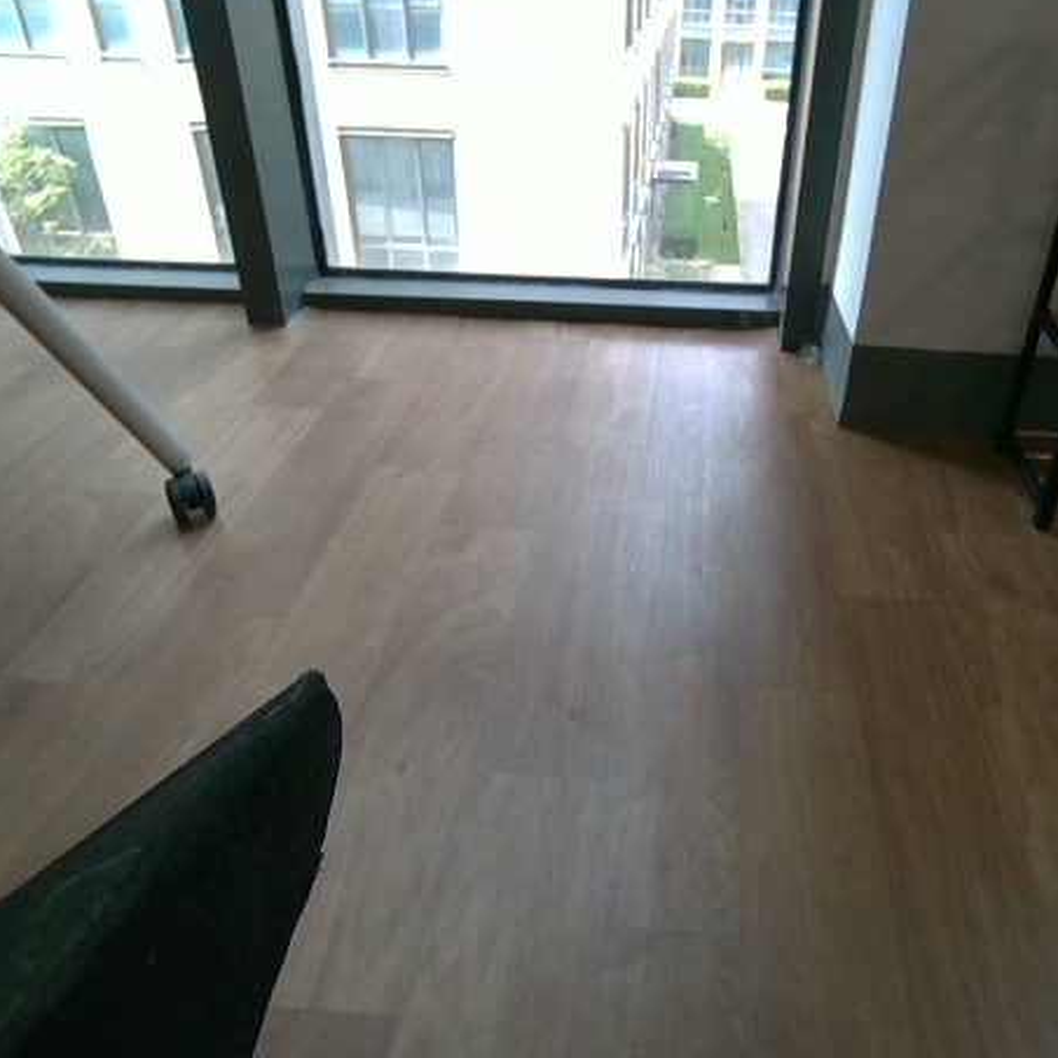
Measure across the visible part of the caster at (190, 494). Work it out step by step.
Real span ≈ 6.0 cm
Edge pixels: (182, 471), (200, 524)
Span in pixels = √((200 − 182)² + (524 − 471)²) = 56 px
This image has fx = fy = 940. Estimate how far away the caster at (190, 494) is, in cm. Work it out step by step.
Distance = focal length × real span / span in pixels = 940 × 6.0 / 56 = 100.7 cm
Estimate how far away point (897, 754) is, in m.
0.729
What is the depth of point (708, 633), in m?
0.851
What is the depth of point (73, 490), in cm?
105.1
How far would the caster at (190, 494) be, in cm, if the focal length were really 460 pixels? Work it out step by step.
Distance = focal length × real span / span in pixels = 460 × 6.0 / 56 = 49.3 cm
